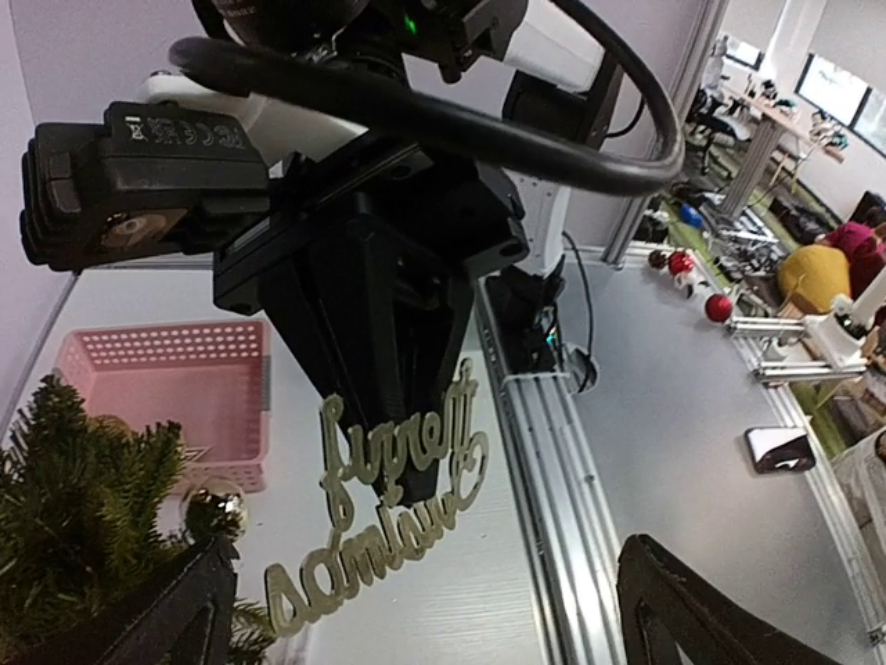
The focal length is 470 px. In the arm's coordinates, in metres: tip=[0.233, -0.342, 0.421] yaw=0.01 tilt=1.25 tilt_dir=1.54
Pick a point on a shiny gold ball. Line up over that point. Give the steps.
Shiny gold ball: at (213, 504)
Spot straight below the gripper: below the picture
Error right in the picture ≈ -0.129 m
Error up in the picture ≈ 0.099 m
Picture right, in the arm's axes = (cos(yaw), sin(yaw)) = (cos(0.01), sin(0.01)) = (1.000, 0.010)
Picture up, in the arm's axes = (-sin(yaw), cos(yaw)) = (-0.010, 1.000)
Move = error right * picture right + error up * picture up = -0.129 * (1.000, 0.010) + 0.099 * (-0.010, 1.000) = (-0.130, 0.098) m
Target = tip + move = (0.233, -0.342) + (-0.130, 0.098) = (0.103, -0.244) m
Distance to move = sqrt((-0.130)^2 + 0.098^2) = 0.163 m
Lined up before the move (within 0.02 m)? 0.163 >= 0.02, so no
